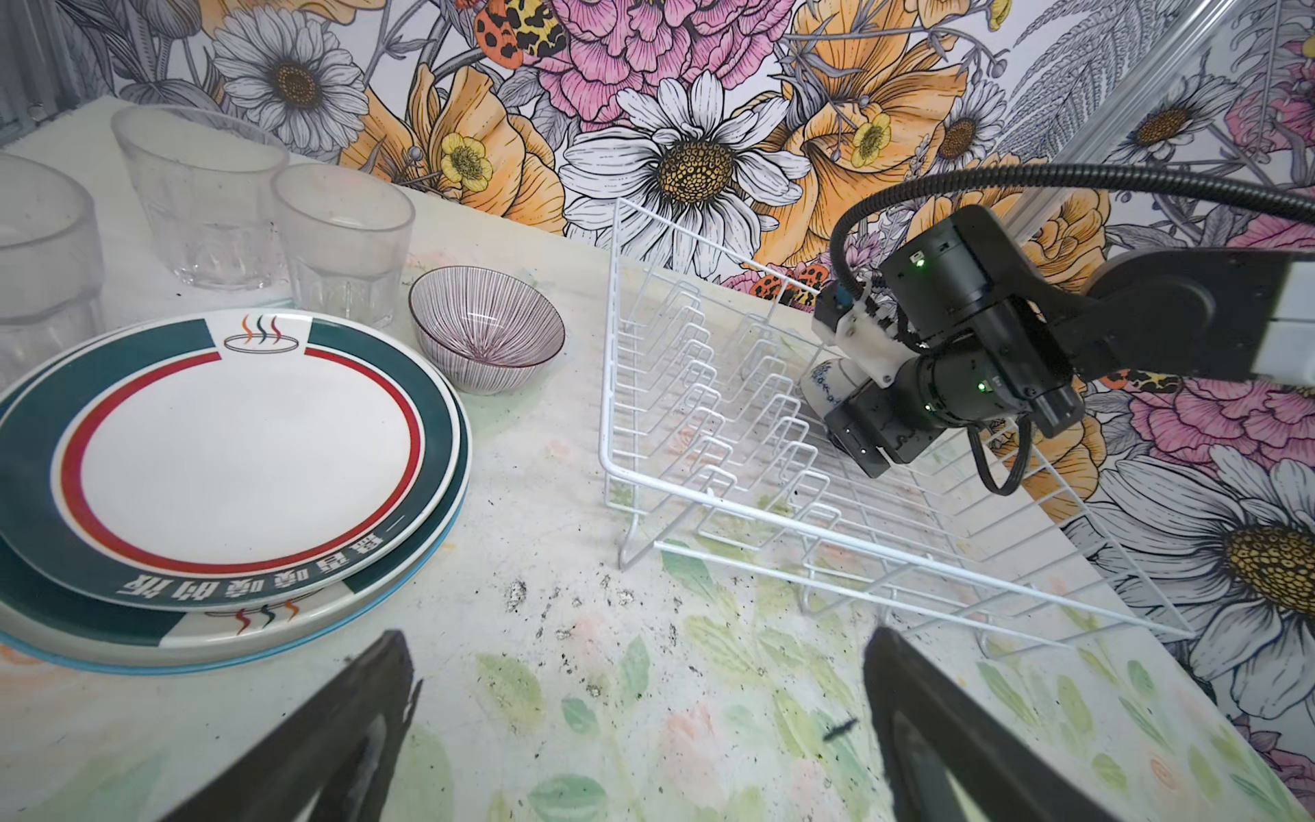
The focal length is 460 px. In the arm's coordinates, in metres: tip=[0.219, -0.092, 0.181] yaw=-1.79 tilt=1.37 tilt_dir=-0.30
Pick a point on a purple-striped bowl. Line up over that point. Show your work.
Purple-striped bowl: pixel (490, 329)
Going straight down, the gripper lands: below the picture
Offset right in the picture ≈ -0.070 m
Offset up in the picture ≈ 0.298 m
Picture right, in the arm's axes = (cos(yaw), sin(yaw)) = (cos(-1.79), sin(-1.79)) = (-0.217, -0.976)
Picture up, in the arm's axes = (-sin(yaw), cos(yaw)) = (0.976, -0.217)
Move = offset right × picture right + offset up × picture up = -0.070 × (-0.217, -0.976) + 0.298 × (0.976, -0.217) = (0.306, 0.004) m
Target = tip + move = (0.219, -0.092) + (0.306, 0.004) = (0.525, -0.088) m
Distance to move = √(0.306² + 0.004²) = 0.306 m
Lined up before moving (within 0.02 m)? 0.306 ≥ 0.02, so no
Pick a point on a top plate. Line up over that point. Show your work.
Top plate: pixel (230, 452)
Going straight down, the gripper lands: below the picture
Offset right in the picture ≈ -0.163 m
Offset up in the picture ≈ 0.128 m
Picture right, in the arm's axes = (cos(yaw), sin(yaw)) = (cos(-1.79), sin(-1.79)) = (-0.217, -0.976)
Picture up, in the arm's axes = (-sin(yaw), cos(yaw)) = (0.976, -0.217)
Move = offset right × picture right + offset up × picture up = -0.163 × (-0.217, -0.976) + 0.128 × (0.976, -0.217) = (0.160, 0.131) m
Target = tip + move = (0.219, -0.092) + (0.160, 0.131) = (0.379, 0.039) m
Distance to move = √(0.160² + 0.131²) = 0.207 m
Lined up before moving (within 0.02 m)? 0.207 ≥ 0.02, so no
